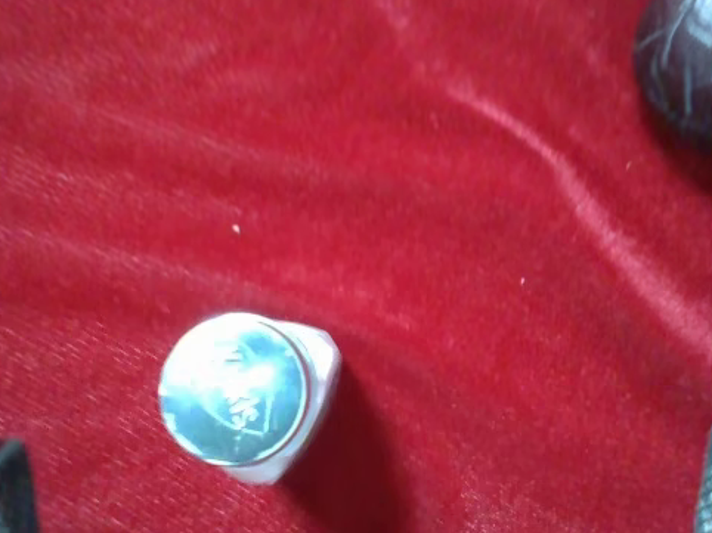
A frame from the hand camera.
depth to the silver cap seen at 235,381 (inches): 7.3
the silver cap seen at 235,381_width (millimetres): 31
